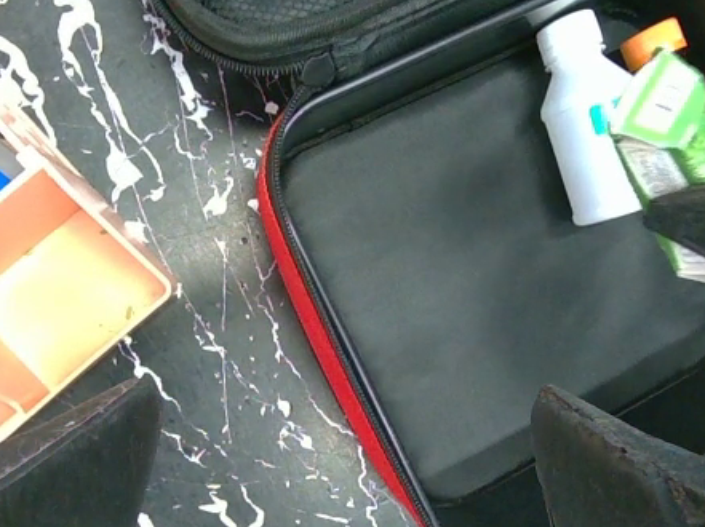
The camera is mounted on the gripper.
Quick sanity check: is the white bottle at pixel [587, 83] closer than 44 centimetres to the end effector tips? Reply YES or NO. YES
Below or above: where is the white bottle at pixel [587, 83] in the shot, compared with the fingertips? above
